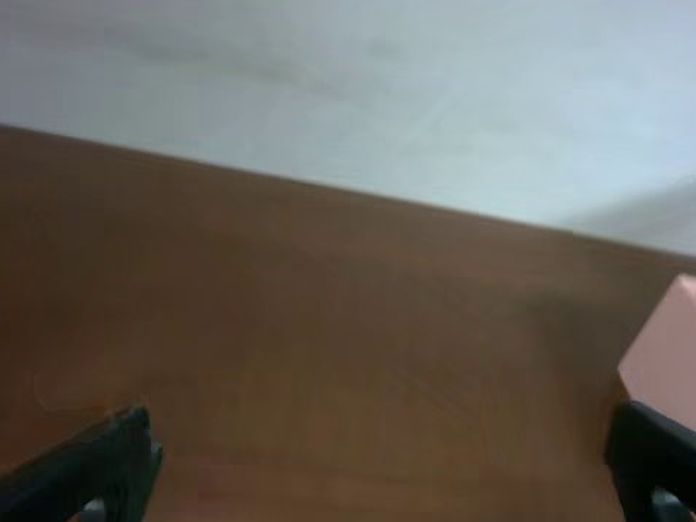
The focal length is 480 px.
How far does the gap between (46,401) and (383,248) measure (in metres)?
0.318

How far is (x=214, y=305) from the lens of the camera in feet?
1.326

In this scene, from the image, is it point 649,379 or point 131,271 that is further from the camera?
point 131,271

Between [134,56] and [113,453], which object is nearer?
[113,453]

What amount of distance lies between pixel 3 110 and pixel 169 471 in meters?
0.559

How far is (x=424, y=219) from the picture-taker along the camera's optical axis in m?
0.577

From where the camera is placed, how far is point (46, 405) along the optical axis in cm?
31.1

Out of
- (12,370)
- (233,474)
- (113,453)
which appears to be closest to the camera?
(113,453)

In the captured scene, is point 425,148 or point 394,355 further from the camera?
point 425,148

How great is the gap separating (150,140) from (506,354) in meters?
0.497

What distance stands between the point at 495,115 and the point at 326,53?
0.204 metres

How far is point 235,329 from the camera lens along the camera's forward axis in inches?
15.12

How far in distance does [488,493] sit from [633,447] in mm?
240

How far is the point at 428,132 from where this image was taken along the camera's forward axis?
22.08 inches

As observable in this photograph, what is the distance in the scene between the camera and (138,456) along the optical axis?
92 mm

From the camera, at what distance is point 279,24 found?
20.42 inches

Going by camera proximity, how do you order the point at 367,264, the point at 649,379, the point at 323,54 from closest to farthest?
1. the point at 649,379
2. the point at 367,264
3. the point at 323,54

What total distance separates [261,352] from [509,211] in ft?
1.266

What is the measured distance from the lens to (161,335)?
1.217 ft

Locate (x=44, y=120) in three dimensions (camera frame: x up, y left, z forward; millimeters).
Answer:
(174, 376, 621)

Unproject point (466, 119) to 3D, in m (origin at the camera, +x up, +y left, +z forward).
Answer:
(0.165, -0.139, 0.545)

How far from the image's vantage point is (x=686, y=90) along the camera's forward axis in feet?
1.611

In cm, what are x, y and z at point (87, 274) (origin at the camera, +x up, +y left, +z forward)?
(-1.2, 21.7, 41.6)
